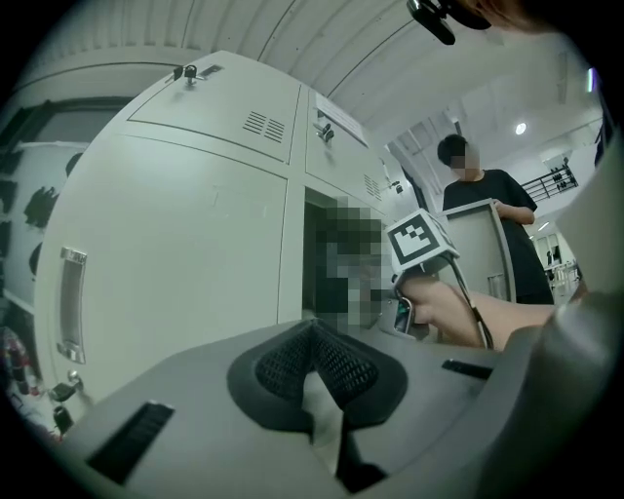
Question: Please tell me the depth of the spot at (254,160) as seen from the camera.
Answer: Roughly 7.0in.

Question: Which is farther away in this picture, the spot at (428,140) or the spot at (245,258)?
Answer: The spot at (428,140).

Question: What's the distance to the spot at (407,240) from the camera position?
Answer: Roughly 6.6in.

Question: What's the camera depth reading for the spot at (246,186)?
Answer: Roughly 6.5in.

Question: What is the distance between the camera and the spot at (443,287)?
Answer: Roughly 6.2in.

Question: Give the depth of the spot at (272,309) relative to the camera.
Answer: Roughly 5.9in.

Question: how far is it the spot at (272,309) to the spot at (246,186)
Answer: Roughly 5.8in.

